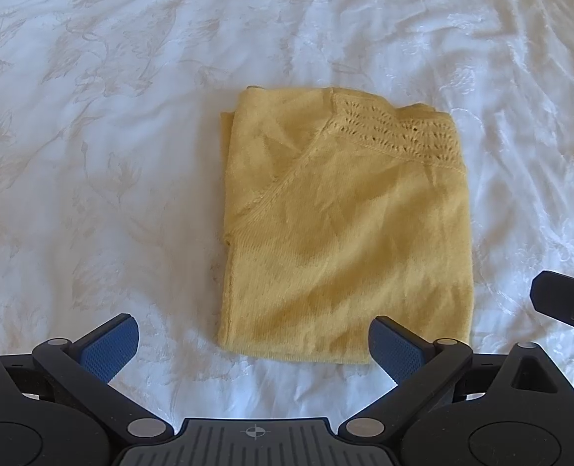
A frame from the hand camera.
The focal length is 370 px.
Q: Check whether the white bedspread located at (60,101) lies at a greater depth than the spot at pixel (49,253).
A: Yes
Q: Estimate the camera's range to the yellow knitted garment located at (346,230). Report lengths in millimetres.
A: 265 mm
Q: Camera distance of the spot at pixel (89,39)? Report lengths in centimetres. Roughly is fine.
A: 38 cm
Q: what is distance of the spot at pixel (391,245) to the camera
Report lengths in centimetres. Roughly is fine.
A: 26 cm
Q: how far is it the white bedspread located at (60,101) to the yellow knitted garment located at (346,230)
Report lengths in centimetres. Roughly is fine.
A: 33 cm
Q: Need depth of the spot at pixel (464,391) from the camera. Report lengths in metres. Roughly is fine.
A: 0.09 m
